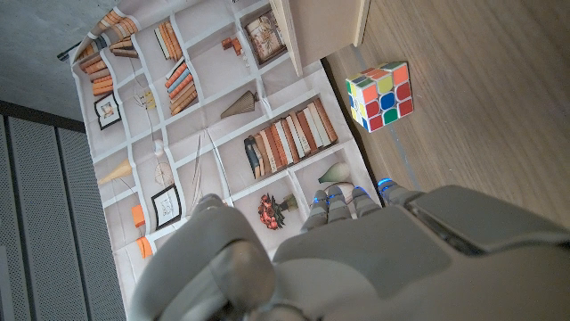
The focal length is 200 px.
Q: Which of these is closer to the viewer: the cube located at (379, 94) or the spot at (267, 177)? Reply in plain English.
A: The cube located at (379, 94) is the nearer one.
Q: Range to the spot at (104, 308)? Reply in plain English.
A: The spot at (104, 308) sits about 1137 millimetres away.
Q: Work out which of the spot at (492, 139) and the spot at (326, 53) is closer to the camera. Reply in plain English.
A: That's the spot at (492, 139).
